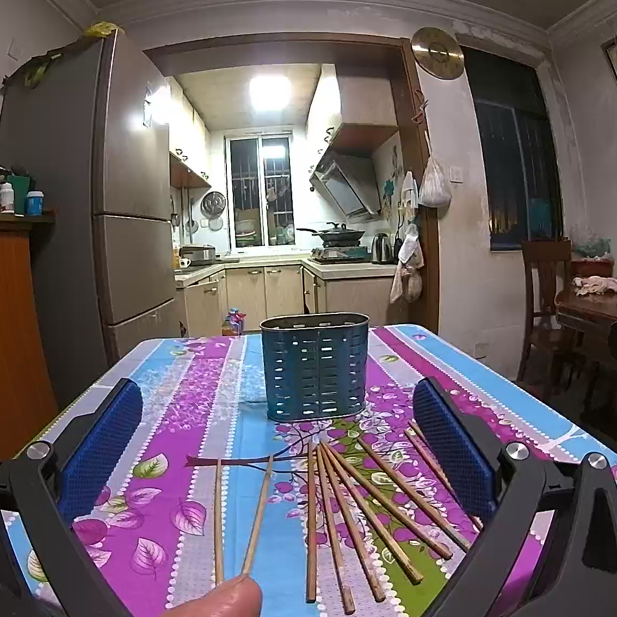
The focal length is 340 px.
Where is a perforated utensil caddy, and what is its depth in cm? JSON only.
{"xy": [314, 354], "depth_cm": 43.2}
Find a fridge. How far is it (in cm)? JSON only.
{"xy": [81, 130], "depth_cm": 89.4}
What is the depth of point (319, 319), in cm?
49.8
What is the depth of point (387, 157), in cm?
214.6
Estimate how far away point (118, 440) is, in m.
0.09
